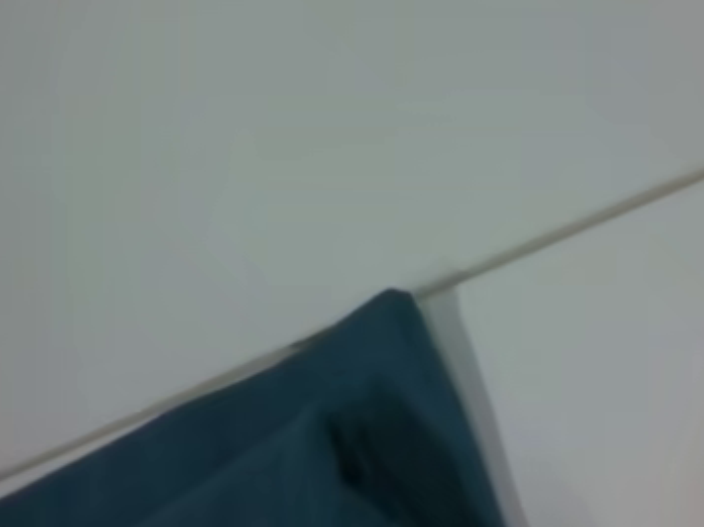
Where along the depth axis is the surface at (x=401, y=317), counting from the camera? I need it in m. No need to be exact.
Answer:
Maybe 0.30 m.
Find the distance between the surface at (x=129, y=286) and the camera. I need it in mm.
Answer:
About 357 mm from the camera.
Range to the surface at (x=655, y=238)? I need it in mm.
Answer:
Estimated at 287 mm.
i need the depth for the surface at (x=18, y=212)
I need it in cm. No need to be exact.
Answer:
Around 40 cm.
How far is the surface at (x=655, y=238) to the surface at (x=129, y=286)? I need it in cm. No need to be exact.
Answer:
Around 15 cm, point to point.
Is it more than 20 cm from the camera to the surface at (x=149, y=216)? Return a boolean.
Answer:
true
